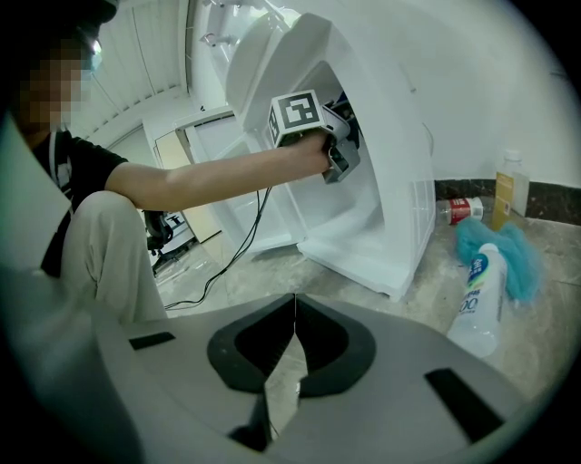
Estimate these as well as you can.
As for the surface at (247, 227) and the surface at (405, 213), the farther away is the surface at (247, 227).
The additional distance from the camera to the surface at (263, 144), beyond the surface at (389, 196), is 162 millimetres.
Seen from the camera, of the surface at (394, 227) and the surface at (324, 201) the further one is the surface at (324, 201).
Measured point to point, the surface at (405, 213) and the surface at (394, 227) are 27 millimetres apart.
